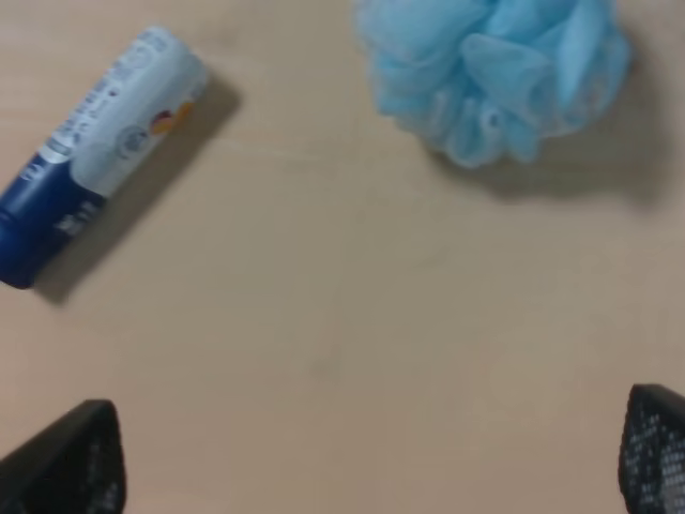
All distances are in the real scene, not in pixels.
Q: distance between point (172,373) and point (495,111)? Tell me briefly.
distance from point (172,373) to point (495,111) is roughly 242 mm
Estimate how far from the lens point (172,373) is. Tell me briefly.
Measured from the camera, point (172,373) is 399 mm away.
How far from point (651,136) is point (183,190)? Answer in a sentence.
Measured in 3D, the distance from point (183,190) to point (651,136) is 296 mm.
Estimate depth: point (635,189). Answer in a sentence.
Relative to the camera, point (635,189) sits at a depth of 396 mm.
Could you tell me how far apart point (622,277) and point (635,189) really are? Answer in a sentence.
A string stretched from point (622,277) to point (635,189) would measure 56 mm.
Depth of point (665,311) from the viewer? Tell me briefly.
The depth of point (665,311) is 376 mm.
Which is farther out, point (495,111) or point (183,190)? Answer in a sentence.
In this photo, of point (495,111) and point (183,190), the more distant one is point (183,190).
